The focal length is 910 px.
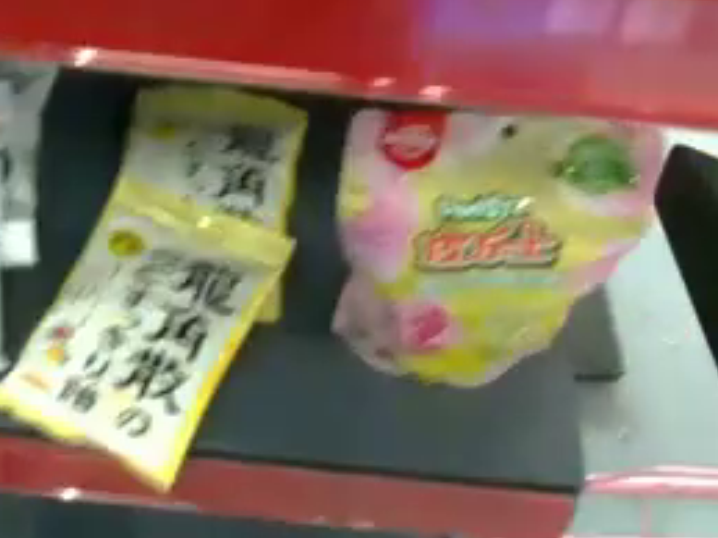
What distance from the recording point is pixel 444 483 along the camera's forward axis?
611 mm

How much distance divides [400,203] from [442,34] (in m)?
0.280

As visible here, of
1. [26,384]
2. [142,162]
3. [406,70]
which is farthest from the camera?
[142,162]

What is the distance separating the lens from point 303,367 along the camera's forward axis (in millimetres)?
630

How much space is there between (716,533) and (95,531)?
0.702 metres

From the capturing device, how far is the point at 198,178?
2.139ft

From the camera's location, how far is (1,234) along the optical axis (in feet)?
1.972

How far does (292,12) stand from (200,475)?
0.420m

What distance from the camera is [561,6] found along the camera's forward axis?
9.14 inches

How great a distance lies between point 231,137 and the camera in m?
0.676

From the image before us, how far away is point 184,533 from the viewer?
0.971m

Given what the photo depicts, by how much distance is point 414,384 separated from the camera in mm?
641

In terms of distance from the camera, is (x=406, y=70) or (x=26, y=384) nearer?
(x=406, y=70)

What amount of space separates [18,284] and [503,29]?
0.471 meters

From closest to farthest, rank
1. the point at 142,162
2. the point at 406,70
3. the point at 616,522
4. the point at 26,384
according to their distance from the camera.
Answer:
1. the point at 406,70
2. the point at 26,384
3. the point at 142,162
4. the point at 616,522

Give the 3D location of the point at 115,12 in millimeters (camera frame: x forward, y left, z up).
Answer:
(221, 62, 65)

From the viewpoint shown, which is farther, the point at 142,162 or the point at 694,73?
the point at 142,162

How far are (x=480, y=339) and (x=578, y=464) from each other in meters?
0.113

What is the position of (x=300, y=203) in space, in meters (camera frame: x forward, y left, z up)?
(0.692, 0.048, 0.050)

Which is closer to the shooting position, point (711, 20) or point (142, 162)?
point (711, 20)

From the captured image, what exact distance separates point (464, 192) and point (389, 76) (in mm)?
281

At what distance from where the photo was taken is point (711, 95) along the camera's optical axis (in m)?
0.252

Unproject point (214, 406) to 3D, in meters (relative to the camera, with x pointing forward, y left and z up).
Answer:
(0.599, 0.098, -0.090)
